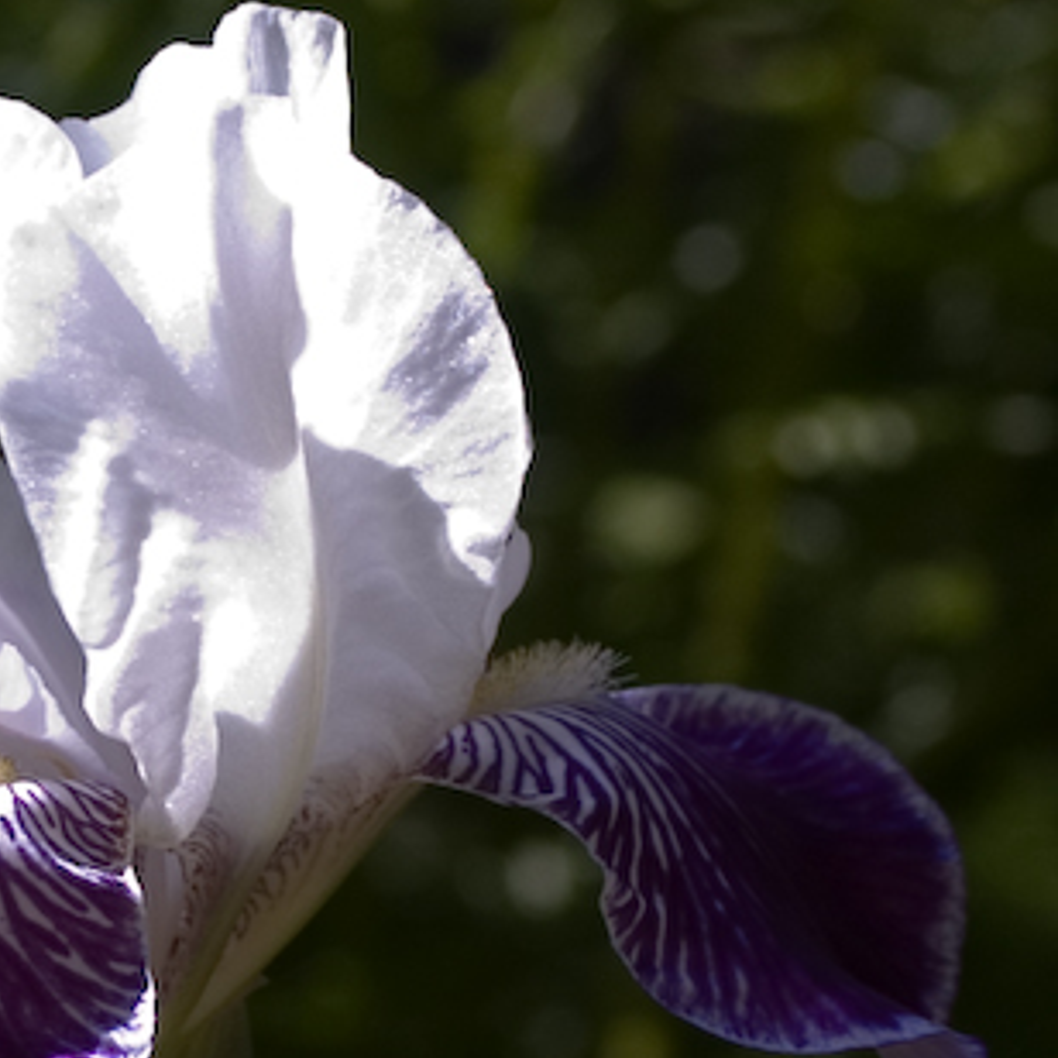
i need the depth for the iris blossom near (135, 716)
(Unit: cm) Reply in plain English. Relative to the camera, the iris blossom near (135, 716) sits at a depth of 27.9 centimeters.
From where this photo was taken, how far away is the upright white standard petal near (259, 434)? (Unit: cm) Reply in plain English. The upright white standard petal near (259, 434) lies at roughly 27.8 centimeters from the camera.
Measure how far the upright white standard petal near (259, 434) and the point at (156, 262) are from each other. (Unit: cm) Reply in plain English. A string stretched from the upright white standard petal near (259, 434) to the point at (156, 262) would measure 1.5 centimeters.
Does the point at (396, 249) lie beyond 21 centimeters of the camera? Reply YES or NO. YES.
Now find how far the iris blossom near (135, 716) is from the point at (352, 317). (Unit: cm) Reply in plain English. The straight-line distance between the point at (352, 317) and the iris blossom near (135, 716) is 3.5 centimeters.
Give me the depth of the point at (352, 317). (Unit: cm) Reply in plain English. The depth at the point at (352, 317) is 27.5 centimeters.
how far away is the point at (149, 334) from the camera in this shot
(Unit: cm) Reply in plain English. The point at (149, 334) appears at a camera distance of 27.4 centimeters.
